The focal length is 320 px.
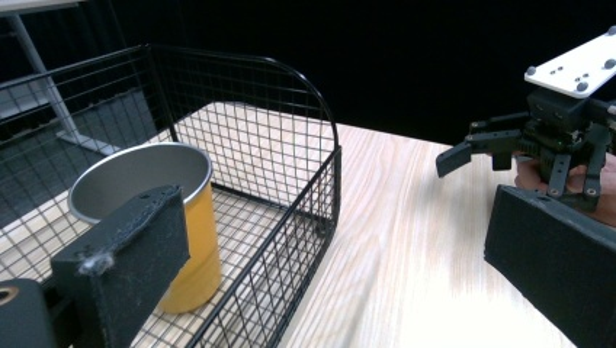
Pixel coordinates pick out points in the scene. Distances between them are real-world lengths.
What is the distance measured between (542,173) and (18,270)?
507mm

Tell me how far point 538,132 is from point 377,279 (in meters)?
0.202

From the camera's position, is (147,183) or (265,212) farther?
(265,212)

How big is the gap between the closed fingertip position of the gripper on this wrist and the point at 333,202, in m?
0.197

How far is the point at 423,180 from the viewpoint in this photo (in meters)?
0.395

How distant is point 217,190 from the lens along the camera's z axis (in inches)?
15.06

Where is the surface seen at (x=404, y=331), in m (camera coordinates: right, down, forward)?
(0.075, 0.122, 0.243)

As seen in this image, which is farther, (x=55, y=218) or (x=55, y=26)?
(x=55, y=26)

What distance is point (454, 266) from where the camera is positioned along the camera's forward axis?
291 mm

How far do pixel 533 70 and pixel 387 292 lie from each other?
231 mm

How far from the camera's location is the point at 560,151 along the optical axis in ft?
0.897

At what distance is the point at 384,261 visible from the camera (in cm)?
29.6

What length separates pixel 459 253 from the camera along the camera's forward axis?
0.994 feet

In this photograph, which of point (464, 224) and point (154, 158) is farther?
point (464, 224)

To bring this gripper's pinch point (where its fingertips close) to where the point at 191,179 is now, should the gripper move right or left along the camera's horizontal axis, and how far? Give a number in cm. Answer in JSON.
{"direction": "left", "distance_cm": 10.1}

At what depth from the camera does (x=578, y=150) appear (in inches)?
10.58

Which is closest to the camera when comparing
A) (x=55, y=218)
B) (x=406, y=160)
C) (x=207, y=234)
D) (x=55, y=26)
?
(x=207, y=234)

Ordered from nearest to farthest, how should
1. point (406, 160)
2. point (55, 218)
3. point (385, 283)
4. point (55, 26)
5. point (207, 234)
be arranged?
point (207, 234) → point (385, 283) → point (55, 218) → point (406, 160) → point (55, 26)

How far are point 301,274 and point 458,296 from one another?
134mm

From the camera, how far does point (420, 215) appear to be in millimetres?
345

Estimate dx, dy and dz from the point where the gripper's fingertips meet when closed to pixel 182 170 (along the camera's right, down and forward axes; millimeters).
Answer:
(-107, -10, 129)

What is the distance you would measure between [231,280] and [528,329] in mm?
243

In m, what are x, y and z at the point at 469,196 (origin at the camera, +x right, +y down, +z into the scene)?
(0.190, 0.026, 0.368)

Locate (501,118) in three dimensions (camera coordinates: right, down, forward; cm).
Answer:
(20.0, -5.8, 32.3)

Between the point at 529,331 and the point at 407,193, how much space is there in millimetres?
174

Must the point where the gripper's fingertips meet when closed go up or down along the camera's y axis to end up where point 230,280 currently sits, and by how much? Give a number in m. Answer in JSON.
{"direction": "down", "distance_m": 0.088}

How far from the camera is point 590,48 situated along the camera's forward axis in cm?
26.4
